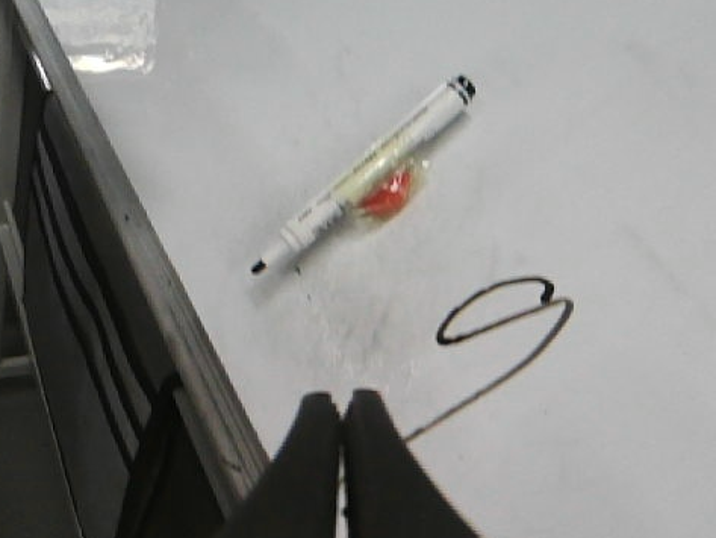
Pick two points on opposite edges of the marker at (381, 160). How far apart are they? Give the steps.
Real span ≈ 13.6 cm
Edge pixels: (255, 274), (470, 82)
Span in the image = sqrt((470 - 255)^2 + (274 - 82)^2) = 288 px
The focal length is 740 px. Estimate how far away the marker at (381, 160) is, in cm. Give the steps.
Distance = focal length * real span / span in the image = 740 * 13.6 / 288 = 34.9 cm
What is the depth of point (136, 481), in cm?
52.9
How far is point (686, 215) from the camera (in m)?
0.30
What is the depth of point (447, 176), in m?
0.36
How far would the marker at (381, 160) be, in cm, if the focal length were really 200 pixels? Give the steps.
Distance = focal length * real span / span in the image = 200 * 13.6 / 288 = 9.4 cm
